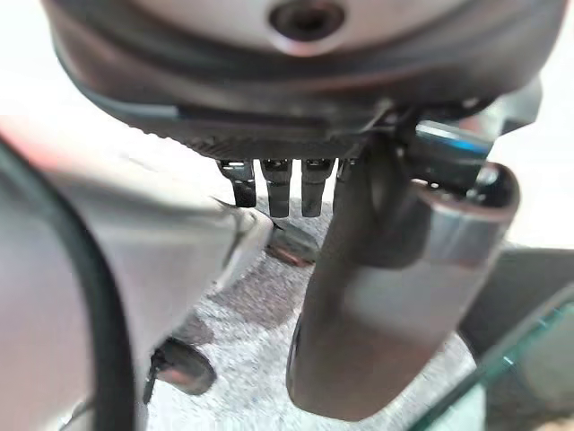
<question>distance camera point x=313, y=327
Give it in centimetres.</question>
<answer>The depth of point x=313, y=327 is 8.6 cm.</answer>
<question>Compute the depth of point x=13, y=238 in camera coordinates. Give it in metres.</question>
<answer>Point x=13, y=238 lies at roughly 0.046 m from the camera.</answer>
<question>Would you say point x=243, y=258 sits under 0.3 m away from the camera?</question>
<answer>Yes</answer>
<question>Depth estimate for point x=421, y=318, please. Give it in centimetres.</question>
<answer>Point x=421, y=318 is at a depth of 6.6 cm.</answer>
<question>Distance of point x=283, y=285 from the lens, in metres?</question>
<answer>Point x=283, y=285 lies at roughly 0.534 m from the camera.</answer>
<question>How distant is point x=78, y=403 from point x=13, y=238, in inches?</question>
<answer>From point x=13, y=238 to point x=78, y=403 it is 1.9 in.</answer>
